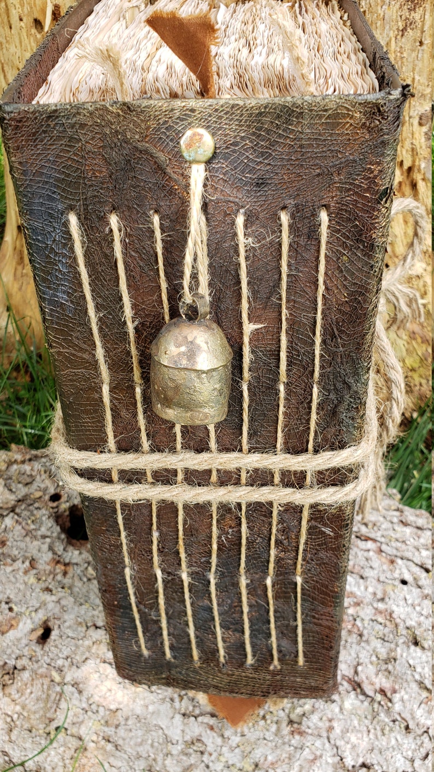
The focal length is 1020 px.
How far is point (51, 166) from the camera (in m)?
0.348
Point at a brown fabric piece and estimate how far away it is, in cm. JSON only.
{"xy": [189, 43], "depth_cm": 38.2}
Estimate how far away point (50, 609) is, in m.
0.502
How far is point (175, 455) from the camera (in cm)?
39.9
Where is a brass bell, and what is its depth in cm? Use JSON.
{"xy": [191, 366], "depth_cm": 33.9}
